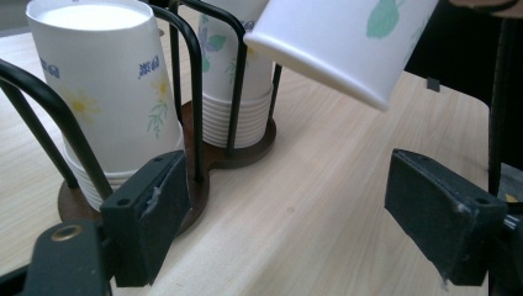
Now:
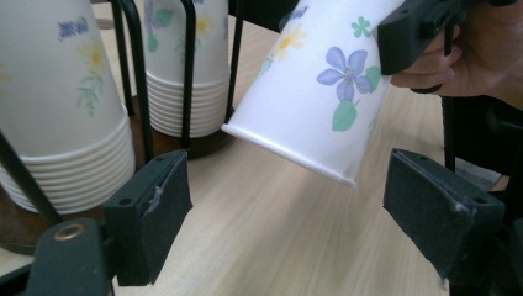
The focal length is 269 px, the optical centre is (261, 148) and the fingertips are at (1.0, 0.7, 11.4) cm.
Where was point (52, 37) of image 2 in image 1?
[134, 77]
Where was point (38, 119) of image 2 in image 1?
[119, 142]
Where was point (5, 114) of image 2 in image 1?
[96, 139]
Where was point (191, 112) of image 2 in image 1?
[237, 127]
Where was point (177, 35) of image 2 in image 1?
[227, 58]
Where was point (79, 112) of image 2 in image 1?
[148, 135]
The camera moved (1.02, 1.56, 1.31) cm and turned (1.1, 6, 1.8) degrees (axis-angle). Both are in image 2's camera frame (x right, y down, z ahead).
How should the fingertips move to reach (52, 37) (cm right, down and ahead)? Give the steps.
Match in image 1: (134, 77)
Lens distortion: small
Corrected for the turn = (134, 77) rotated by (-1.1, -6, -1.8) degrees = (96, 83)
Disparity in y = 83 - 37 = 46 px
Pixels from centre = 83 - 148 = -65 px
Depth = (focal length * move down - pixels from centre * move ahead) / disparity = (269 * 1.56 - (-65) * 1.31) / 46 = (419.64 - (-85.15)) / 46 = 504.79 / 46 = 11.0 cm
Right of the camera ≈ -8.7 cm
Down from the camera ≈ -4.6 cm
From the fingertips = (right, down, depth) - fingertips = (-8.7, -4.6, 11.0) - (1.0, 0.7, 11.4) = (-9.7, -5.3, -0.4) cm
Would the fingertips close on that exact spot? no
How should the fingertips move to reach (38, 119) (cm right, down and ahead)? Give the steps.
Match in image 1: (119, 142)
Lens distortion: small
Corrected for the turn = (119, 142) rotated by (-1.1, -6, -1.8) degrees = (81, 152)
Disparity in x = 81 - 38 = 43 px
Pixels from centre = 81 - 261 = -180 px
Depth = (focal length * move right - pixels from centre * move ahead) / disparity = (269 * 1.02 - (-180) * 1.31) / 43 = (274.38 - (-235.8)) / 43 = 510.18 / 43 = 11.9 cm
Right of the camera = (x - centre x) * depth / focal length = (38 - 261) * 11.9 / 269 = -9.9 cm
Down from the camera = (y - centre y) * depth / focal length = (119 - 148) * 11.9 / 269 = -1.3 cm
From the fingertips = (right, down, depth) - fingertips = (-9.9, -1.3, 11.9) - (1.0, 0.7, 11.4) = (-10.9, -2.0, 0.5) cm
Would the fingertips close on that exact spot? no
